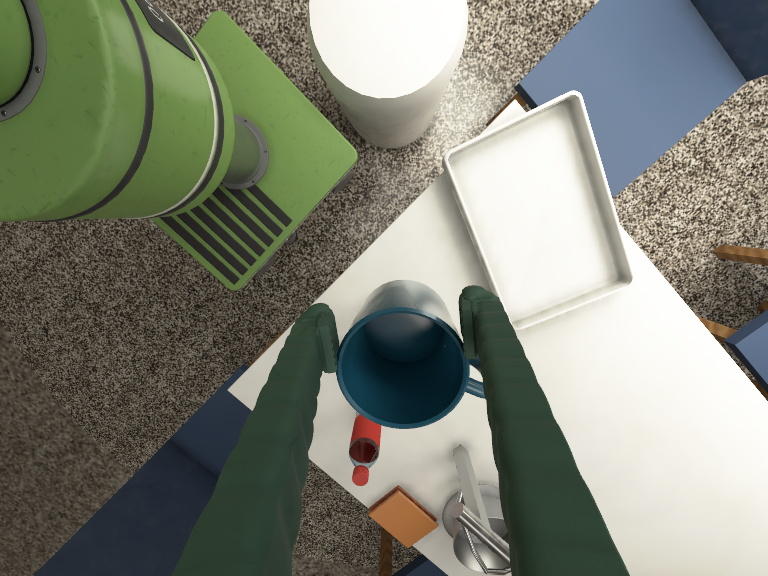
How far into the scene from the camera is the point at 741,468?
82.9 cm

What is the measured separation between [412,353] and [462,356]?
0.103 m

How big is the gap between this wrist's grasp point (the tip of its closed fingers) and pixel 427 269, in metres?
0.520

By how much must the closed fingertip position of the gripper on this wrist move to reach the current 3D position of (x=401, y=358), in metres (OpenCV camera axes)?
(0.007, 0.043, 0.077)

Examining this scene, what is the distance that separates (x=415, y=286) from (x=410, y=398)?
9.0cm

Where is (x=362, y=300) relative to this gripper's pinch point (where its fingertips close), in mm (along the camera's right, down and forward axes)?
(-61, 5, 532)

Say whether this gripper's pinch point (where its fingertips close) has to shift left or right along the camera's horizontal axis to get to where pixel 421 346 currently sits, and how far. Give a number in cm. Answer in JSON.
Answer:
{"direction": "right", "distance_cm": 2.6}

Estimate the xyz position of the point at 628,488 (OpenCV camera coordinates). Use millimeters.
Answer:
(656, 538, 858)

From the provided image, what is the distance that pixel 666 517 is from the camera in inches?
34.44

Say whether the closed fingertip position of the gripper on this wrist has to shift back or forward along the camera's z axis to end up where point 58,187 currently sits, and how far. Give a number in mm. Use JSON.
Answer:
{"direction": "forward", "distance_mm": 124}

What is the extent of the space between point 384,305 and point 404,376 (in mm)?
100

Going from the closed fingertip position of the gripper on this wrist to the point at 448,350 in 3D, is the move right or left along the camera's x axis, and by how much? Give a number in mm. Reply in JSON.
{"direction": "right", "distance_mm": 45}

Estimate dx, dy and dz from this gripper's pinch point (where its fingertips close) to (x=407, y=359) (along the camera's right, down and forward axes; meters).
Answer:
(0.013, 0.044, 0.077)

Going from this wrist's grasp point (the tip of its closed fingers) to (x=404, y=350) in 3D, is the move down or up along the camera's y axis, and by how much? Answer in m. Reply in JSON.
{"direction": "down", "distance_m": 0.035}

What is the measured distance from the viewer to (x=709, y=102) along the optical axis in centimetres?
88.9

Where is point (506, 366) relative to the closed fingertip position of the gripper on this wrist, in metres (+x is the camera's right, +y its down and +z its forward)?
(0.038, 0.005, -0.108)

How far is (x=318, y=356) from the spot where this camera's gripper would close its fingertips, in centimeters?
6.7

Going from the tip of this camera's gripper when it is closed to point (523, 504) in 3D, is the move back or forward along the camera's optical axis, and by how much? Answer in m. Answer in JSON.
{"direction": "back", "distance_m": 0.163}

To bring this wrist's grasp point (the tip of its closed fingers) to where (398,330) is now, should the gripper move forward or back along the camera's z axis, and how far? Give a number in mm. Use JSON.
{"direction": "forward", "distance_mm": 71}

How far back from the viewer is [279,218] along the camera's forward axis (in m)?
0.944
